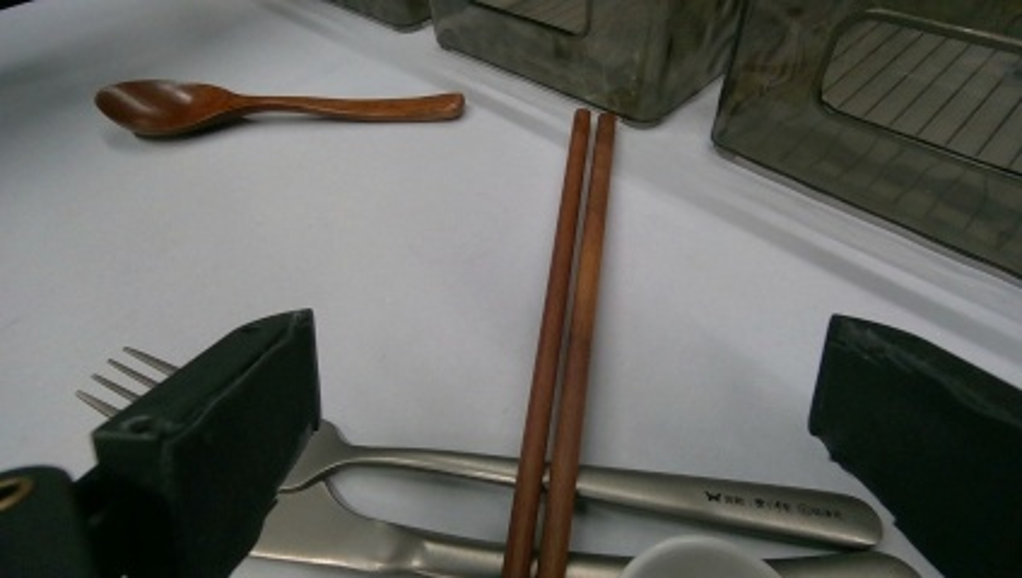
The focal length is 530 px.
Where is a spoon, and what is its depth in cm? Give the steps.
Location: (157, 107)
Edge pixels: (100, 108), (461, 108)
Size in pixels = 461 - 100 = 361 px
True size ≈ 17.8 cm
Distance = focal length · true size / size in pixels = 530 · 17.8 / 361 = 26.1 cm
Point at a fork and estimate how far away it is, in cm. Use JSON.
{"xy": [818, 516], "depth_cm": 11.7}
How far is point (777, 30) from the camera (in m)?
0.17
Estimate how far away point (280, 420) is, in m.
0.07
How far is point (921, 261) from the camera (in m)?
0.17
